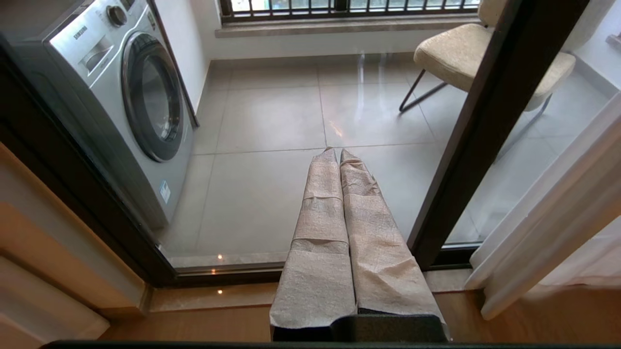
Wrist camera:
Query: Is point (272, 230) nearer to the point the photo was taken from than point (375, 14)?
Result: Yep
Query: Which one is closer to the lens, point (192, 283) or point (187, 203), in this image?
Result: Pretty sure it's point (192, 283).
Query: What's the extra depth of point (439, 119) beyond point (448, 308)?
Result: Roughly 0.58 metres farther from the camera.
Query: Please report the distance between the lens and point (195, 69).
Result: Maybe 1.66 metres.
